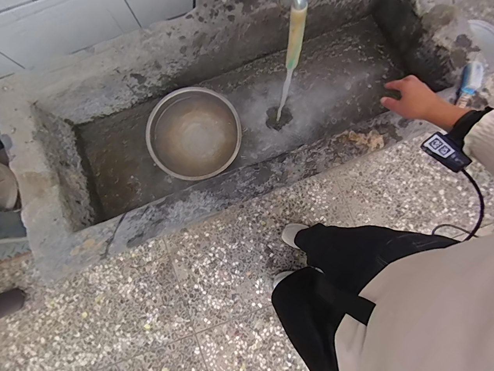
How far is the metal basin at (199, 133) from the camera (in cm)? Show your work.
Edge pixels: (145, 133), (241, 133)
Actual size ≈ 26.5 cm
Apparent size = 241 - 145 = 96 px
Focal length ≈ 260 px
Depth = focal length · actual size / apparent size = 260 · 26.5 / 96 = 71.8 cm
